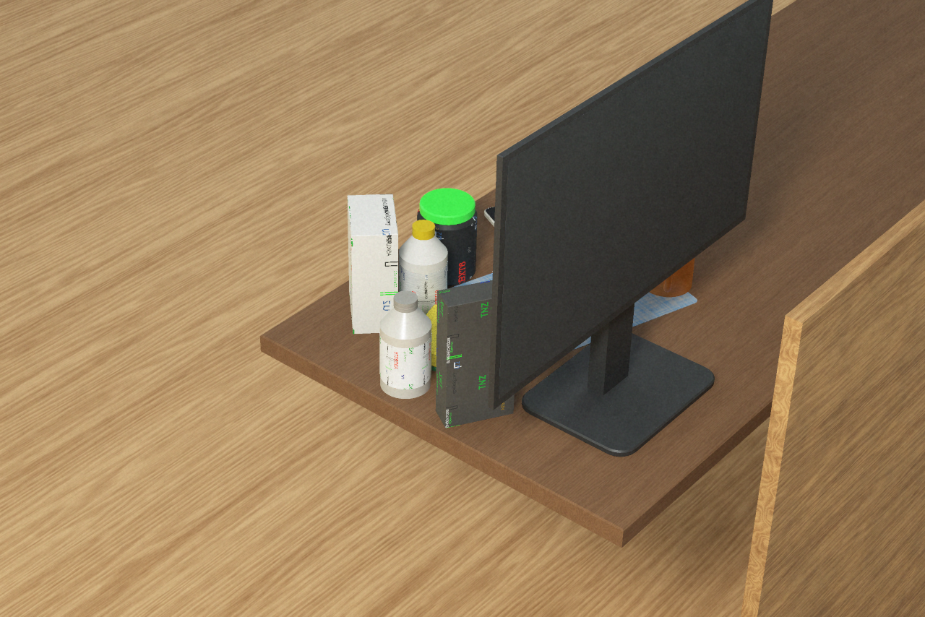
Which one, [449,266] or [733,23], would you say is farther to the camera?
[449,266]

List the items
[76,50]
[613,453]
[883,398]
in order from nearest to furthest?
1. [883,398]
2. [613,453]
3. [76,50]

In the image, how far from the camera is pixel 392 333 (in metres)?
2.27

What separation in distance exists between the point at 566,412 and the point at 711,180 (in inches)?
13.58

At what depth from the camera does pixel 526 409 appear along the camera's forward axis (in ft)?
7.55

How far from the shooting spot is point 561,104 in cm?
447.7

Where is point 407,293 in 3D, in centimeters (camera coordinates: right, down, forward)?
(-6.9, -1.8, 228.1)

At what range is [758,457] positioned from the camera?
338.5 centimetres

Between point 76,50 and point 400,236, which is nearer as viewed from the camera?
point 400,236

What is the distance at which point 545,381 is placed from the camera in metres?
2.34

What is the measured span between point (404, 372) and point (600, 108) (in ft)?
1.54

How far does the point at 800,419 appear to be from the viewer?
6.231 ft

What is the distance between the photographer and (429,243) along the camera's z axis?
240.9 centimetres

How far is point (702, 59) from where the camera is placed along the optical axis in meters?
2.16

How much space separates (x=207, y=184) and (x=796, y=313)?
2.51 meters

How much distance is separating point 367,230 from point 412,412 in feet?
0.80

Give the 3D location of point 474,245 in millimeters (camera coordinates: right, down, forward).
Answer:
(16, -87, 2516)
